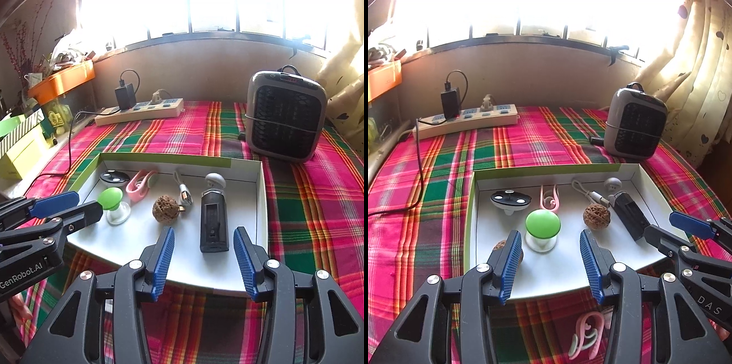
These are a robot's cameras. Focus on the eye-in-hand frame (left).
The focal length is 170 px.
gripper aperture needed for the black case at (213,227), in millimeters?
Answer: Just about 25 mm.
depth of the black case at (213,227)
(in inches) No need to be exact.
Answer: Estimated at 6 in.
